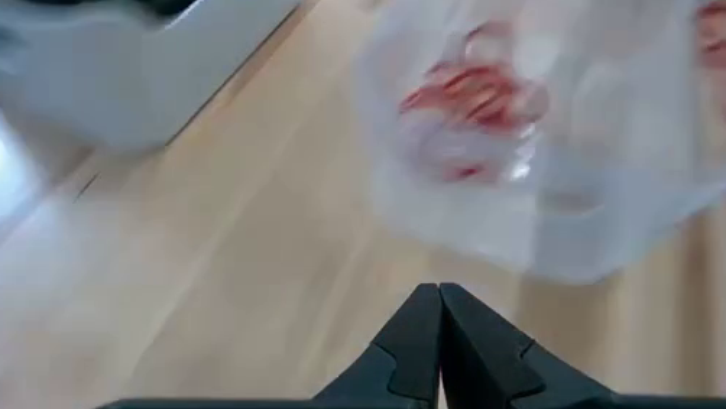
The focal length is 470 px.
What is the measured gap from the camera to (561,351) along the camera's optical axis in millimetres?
188

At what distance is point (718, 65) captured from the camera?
0.993ft

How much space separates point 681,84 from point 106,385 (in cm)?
35.6

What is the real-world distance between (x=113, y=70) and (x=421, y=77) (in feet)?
0.539

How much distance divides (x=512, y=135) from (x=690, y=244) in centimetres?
10.7

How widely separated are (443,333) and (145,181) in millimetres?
203

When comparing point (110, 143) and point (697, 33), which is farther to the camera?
point (697, 33)

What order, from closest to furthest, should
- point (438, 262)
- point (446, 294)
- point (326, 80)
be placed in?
point (446, 294) → point (438, 262) → point (326, 80)

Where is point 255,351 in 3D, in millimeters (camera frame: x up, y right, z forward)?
(-59, -43, 189)

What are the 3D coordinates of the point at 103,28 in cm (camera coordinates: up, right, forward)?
(6.8, -10.0, 19.2)

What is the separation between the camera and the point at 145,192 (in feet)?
0.774

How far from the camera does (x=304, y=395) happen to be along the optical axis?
179mm

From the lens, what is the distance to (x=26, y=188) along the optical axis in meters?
0.236

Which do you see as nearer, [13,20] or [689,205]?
[13,20]

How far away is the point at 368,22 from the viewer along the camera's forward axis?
32.1cm

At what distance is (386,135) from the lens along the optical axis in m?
0.260

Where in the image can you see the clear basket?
[541, 120]

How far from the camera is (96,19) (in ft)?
0.619
